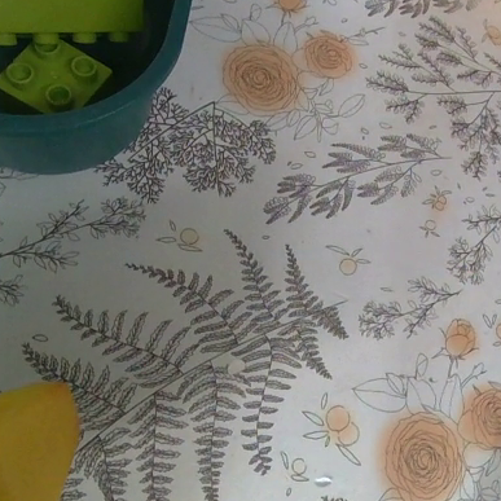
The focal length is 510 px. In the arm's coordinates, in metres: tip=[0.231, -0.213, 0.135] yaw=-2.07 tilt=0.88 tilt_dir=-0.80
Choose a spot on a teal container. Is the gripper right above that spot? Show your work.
Teal container: pixel (92, 128)
Spot straight below the gripper: (224, 412)
Gap right in the picture: about -0.055 m
Gap up in the picture: about 0.085 m
Picture right, in the arm's axes = (cos(yaw), sin(yaw)) = (cos(-2.07), sin(-2.07)) = (-0.479, -0.878)
Picture up, in the arm's axes = (-sin(yaw), cos(yaw)) = (0.878, -0.479)
Move = gap right * picture right + gap up * picture up = -0.055 * (-0.479, -0.878) + 0.085 * (0.878, -0.479) = (0.101, 0.008) m
Goal = tip + move = (0.231, -0.213) + (0.101, 0.008) = (0.332, -0.205) m
Distance to move = sqrt(0.101^2 + 0.008^2) = 0.101 m
Lined up (within 0.02 m)? 0.101 >= 0.02, so no
